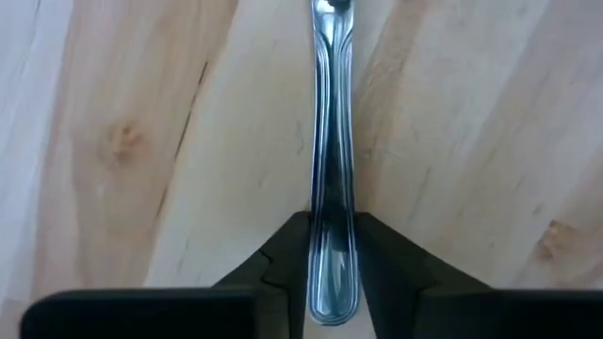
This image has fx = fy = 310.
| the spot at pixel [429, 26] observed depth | 85 mm. |
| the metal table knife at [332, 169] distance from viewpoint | 92 mm. |
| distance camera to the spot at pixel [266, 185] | 93 mm. |
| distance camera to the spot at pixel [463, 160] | 94 mm. |
